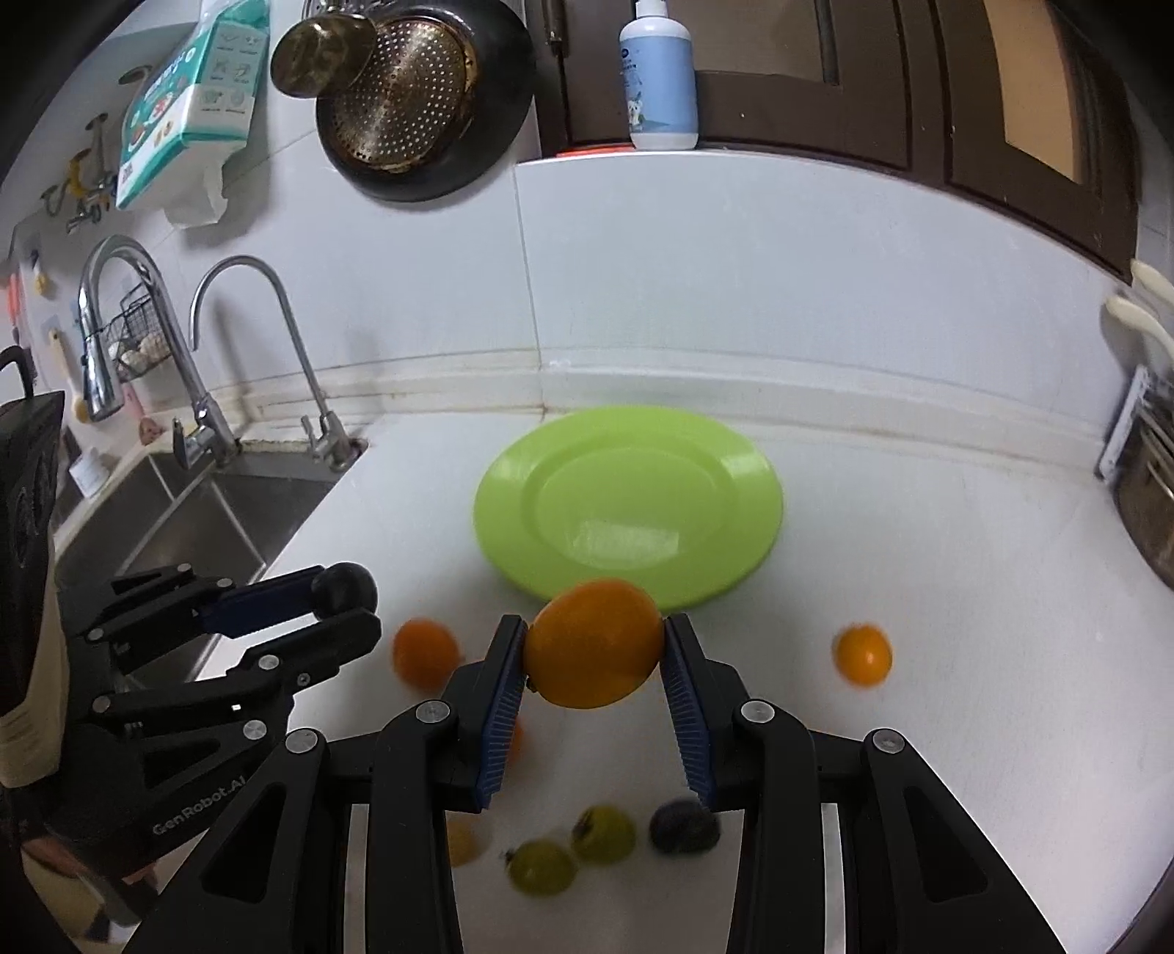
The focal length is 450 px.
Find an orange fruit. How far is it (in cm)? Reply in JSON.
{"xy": [593, 647], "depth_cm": 10.5}
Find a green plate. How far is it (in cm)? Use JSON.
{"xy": [666, 501], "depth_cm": 32.4}
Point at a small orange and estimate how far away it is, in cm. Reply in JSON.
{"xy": [862, 650], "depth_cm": 19.5}
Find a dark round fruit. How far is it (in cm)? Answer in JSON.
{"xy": [682, 826], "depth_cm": 14.7}
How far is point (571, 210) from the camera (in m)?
0.32
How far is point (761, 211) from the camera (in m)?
0.29
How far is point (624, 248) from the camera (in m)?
0.34
